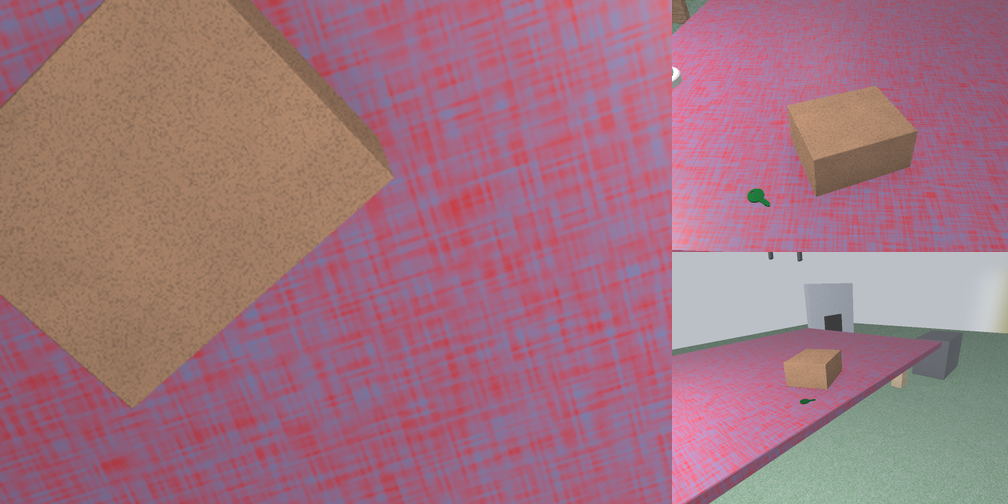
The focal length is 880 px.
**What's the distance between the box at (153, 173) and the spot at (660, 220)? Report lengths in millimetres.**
About 282 millimetres apart.

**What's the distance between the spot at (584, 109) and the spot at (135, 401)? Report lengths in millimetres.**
About 277 millimetres apart.

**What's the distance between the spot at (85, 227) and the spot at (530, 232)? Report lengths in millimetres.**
About 242 millimetres apart.

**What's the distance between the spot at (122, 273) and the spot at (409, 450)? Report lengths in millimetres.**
About 225 millimetres apart.

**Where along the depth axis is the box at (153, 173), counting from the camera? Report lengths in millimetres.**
The box at (153, 173) sits about 388 millimetres away.

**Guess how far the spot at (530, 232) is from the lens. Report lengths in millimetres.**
Around 493 millimetres.

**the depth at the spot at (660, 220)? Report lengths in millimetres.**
The depth is 493 millimetres.

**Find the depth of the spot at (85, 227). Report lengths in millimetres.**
Estimated at 395 millimetres.

